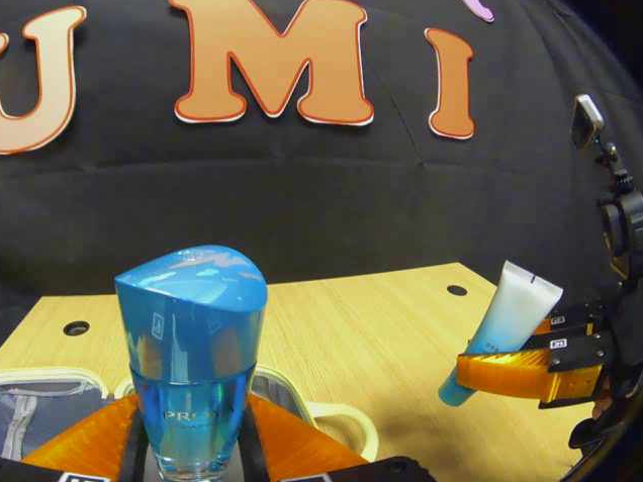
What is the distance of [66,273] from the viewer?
514 millimetres

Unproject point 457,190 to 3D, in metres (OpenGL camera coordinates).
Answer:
(0.366, 0.143, -0.784)

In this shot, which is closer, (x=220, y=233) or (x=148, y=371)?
(x=148, y=371)

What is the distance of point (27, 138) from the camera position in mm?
371

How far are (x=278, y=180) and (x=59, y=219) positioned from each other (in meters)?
0.44

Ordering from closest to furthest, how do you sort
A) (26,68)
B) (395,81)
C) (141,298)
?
(141,298), (26,68), (395,81)

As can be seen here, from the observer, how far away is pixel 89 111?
1.343 feet

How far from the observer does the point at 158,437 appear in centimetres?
8.8

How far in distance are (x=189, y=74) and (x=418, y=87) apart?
0.47 m

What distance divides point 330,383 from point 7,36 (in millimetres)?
910

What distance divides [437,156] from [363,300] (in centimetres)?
40.7

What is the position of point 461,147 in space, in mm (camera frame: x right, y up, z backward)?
(369, 252, -723)

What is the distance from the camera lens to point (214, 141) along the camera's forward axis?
53.1 cm

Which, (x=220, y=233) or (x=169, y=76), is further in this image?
(x=220, y=233)

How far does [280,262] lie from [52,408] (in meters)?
0.54

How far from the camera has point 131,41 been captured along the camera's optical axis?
15.18 inches

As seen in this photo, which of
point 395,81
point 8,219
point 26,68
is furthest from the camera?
point 395,81

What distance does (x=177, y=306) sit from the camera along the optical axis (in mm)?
71

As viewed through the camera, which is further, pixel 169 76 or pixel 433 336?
pixel 433 336

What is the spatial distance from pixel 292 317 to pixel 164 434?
21.28 inches

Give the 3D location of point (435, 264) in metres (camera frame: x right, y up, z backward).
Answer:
(0.331, -0.068, -0.884)

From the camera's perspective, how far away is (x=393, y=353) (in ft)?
1.76

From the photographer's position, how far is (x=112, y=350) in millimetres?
432
